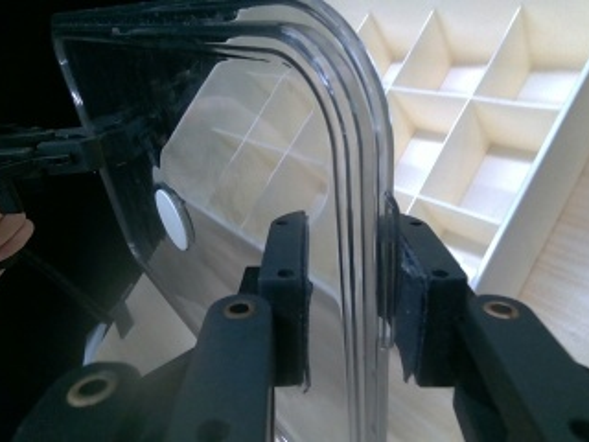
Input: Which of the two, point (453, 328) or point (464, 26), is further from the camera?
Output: point (464, 26)
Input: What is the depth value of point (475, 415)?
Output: approximately 66mm
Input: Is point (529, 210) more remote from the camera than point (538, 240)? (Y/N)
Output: N
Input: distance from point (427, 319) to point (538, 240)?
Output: approximately 155mm
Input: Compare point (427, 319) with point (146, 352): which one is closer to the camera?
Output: point (427, 319)
